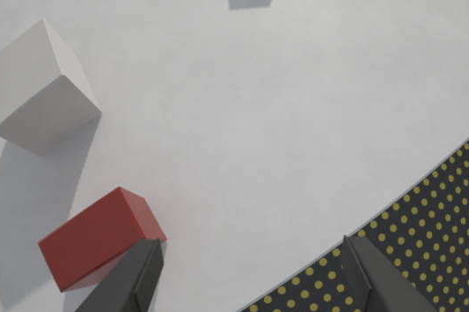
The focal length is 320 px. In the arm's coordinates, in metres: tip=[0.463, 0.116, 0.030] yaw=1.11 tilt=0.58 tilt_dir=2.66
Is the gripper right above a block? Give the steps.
Block: at (98, 239)
Spot straight below the gripper: (249, 247)
Gap right in the picture ≈ -0.076 m
Gap up in the picture ≈ 0.004 m
Picture right, in the arm's axes = (cos(yaw), sin(yaw)) = (cos(1.11), sin(1.11)) = (0.445, 0.896)
Picture up, in the arm's axes = (-sin(yaw), cos(yaw)) = (-0.896, 0.445)
Move = gap right × picture right + gap up × picture up = -0.076 × (0.445, 0.896) + 0.004 × (-0.896, 0.445) = (-0.037, -0.066) m
Goal = tip + move = (0.463, 0.116) + (-0.037, -0.066) = (0.426, 0.050) m
Length of the move = √((-0.037)² + (-0.066)²) = 0.076 m
Lined up (within 0.02 m)? 0.076 ≥ 0.02, so no
